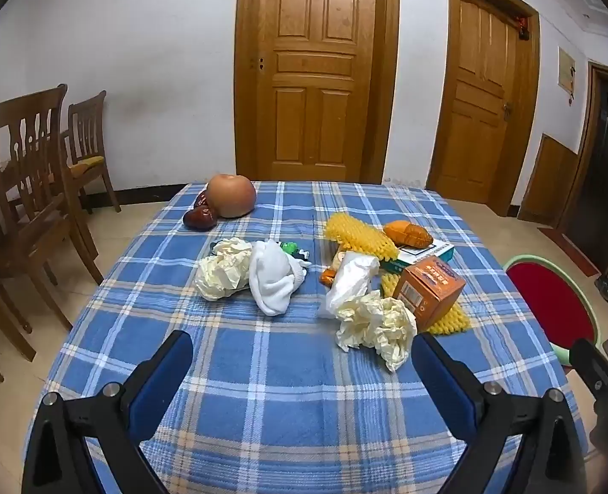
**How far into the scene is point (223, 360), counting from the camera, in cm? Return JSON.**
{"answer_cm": 19.2}

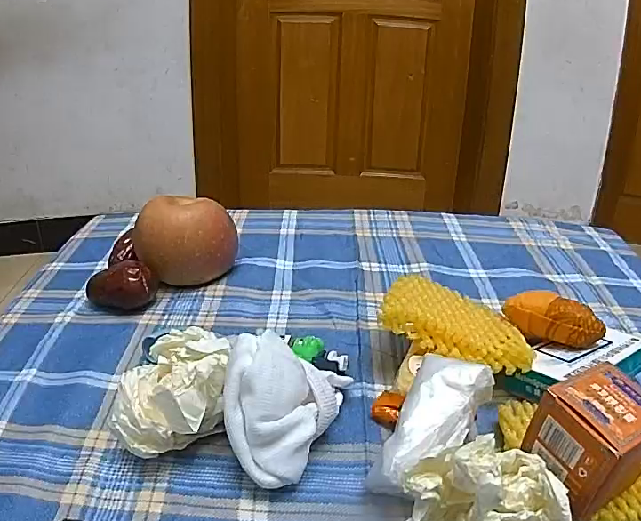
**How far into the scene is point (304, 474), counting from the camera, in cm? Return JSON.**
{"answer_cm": 23.5}

